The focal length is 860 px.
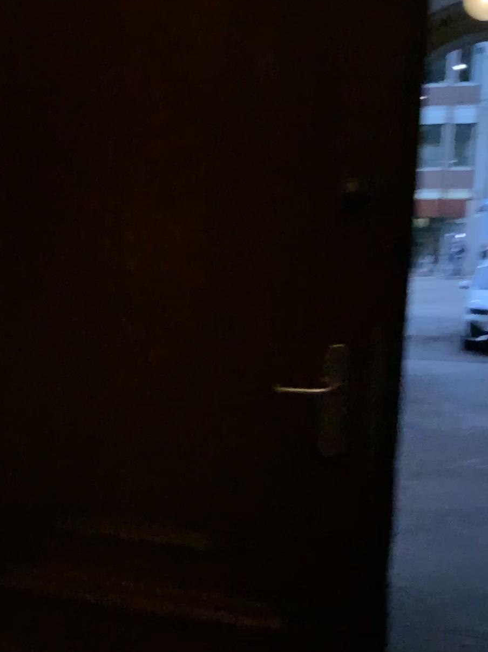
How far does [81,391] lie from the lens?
6.72ft

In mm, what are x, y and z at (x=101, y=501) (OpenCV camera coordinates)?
(-348, 429, 2065)

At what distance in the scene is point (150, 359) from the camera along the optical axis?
1995mm

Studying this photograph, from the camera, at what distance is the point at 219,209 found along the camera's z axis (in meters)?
1.90

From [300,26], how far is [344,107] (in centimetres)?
19

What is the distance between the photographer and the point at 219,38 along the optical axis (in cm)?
186

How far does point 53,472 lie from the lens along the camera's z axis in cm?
209

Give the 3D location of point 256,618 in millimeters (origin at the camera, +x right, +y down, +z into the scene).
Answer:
(29, 686, 1973)

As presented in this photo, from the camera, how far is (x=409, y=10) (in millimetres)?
1750

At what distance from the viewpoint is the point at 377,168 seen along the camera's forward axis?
70.1 inches

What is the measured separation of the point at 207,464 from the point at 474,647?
2967 millimetres

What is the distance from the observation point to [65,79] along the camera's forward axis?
1.97 metres

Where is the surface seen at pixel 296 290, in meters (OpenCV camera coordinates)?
(0.11, -0.08, 1.86)

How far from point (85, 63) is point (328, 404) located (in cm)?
93

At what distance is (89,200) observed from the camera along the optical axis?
1989 mm
